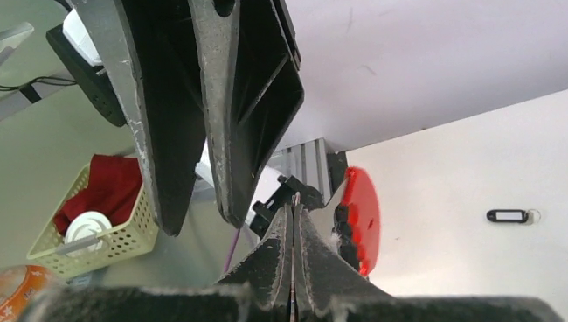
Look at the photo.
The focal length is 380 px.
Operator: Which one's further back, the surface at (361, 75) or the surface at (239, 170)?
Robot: The surface at (361, 75).
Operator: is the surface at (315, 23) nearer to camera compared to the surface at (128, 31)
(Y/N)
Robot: N.
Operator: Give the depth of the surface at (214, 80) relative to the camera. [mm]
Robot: Roughly 137 millimetres.
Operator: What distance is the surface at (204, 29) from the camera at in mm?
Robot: Roughly 135 millimetres.
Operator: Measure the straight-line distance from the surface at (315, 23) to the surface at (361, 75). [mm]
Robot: Roughly 128 millimetres.
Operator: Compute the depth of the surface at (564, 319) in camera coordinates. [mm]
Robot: Roughly 367 millimetres.
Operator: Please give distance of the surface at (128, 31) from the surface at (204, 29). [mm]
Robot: Roughly 32 millimetres.
